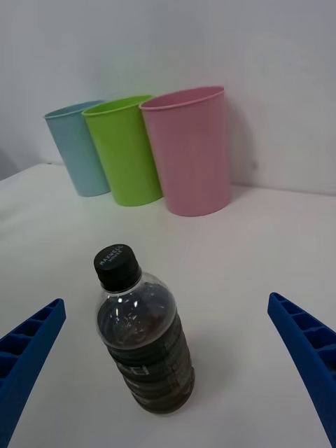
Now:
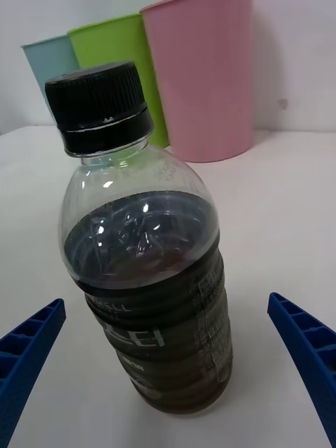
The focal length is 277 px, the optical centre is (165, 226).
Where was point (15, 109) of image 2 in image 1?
[30, 148]
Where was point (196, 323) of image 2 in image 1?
[164, 362]
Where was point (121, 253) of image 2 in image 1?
[126, 333]
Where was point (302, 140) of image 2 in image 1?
[269, 198]
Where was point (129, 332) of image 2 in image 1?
[130, 367]
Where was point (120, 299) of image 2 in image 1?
[126, 353]
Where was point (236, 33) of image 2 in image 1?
[211, 127]
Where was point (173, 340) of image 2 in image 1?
[153, 371]
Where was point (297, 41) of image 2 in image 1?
[262, 124]
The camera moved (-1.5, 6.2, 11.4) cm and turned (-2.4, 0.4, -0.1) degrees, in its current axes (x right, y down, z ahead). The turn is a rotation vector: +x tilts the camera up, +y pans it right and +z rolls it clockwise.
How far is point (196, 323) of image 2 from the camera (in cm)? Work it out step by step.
Match in image 1: (164, 362)
Lens distortion: small
With the camera's turn undone = (164, 362) rotated by (2.4, -0.4, 0.1) degrees = (162, 348)
Parallax in x = 162 - 196 = -34 px
Pixels from centre = 162 - 165 = -3 px
Depth = (focal length × move right - pixels from centre × move ahead) / parallax = (277 × (-1.5) - (-3) × 11.4) / (-34) = (-415.5 - (-34.2)) / (-34) = -381.3 / (-34) = 11.2 cm
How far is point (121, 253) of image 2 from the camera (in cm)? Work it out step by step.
Match in image 1: (126, 333)
Lens distortion: small
With the camera's turn undone = (126, 333) rotated by (2.4, -0.4, 0.1) degrees = (124, 320)
Parallax in y = 320 - 253 = 67 px
Pixels from centre = 320 - 226 = 94 px
Depth = (focal length × move down - pixels from centre × move ahead) / parallax = (277 × 6.2 - 94 × 11.4) / 67 = (1717.4 - 1071.6) / 67 = 645.8 / 67 = 9.6 cm
